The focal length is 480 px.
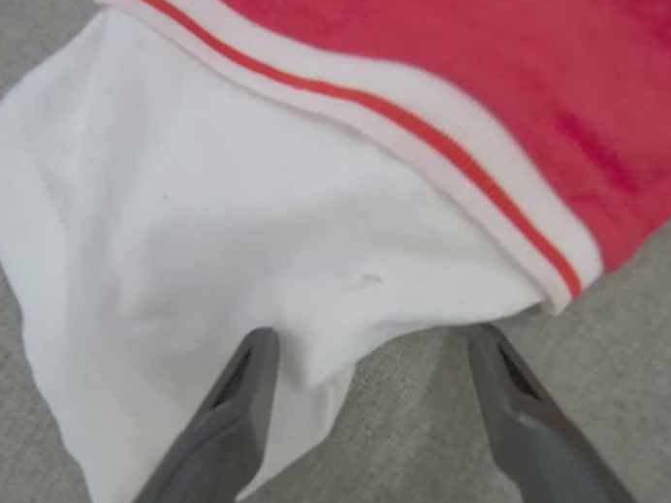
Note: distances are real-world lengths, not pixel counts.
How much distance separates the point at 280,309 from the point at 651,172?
8.8cm

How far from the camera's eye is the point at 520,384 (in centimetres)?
8.1

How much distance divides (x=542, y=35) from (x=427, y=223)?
0.055 metres

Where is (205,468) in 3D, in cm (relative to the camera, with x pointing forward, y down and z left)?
(6.9, 3.1, 1.9)

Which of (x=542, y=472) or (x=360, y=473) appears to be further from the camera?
(x=360, y=473)

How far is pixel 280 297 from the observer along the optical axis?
0.112 metres

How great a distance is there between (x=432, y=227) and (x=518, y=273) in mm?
22

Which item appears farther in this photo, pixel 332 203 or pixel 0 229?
pixel 0 229

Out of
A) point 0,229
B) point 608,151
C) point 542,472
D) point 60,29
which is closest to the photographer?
point 542,472

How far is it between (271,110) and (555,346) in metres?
0.088

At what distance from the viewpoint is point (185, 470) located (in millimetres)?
69

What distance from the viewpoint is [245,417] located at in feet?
0.255

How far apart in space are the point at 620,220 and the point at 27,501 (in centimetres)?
16.9

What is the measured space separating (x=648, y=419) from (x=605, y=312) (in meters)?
0.026

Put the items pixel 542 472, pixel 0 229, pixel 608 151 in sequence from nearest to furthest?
pixel 542 472
pixel 608 151
pixel 0 229

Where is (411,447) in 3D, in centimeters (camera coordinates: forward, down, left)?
(11.1, 4.6, -1.8)

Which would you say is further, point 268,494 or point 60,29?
point 60,29

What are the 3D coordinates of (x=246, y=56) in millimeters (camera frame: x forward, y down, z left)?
(121, -48, 22)

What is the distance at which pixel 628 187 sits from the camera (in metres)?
0.100

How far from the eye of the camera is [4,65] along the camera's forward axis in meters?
0.178

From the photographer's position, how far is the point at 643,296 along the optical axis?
0.347 ft

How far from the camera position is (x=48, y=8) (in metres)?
0.179

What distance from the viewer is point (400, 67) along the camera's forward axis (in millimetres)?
111
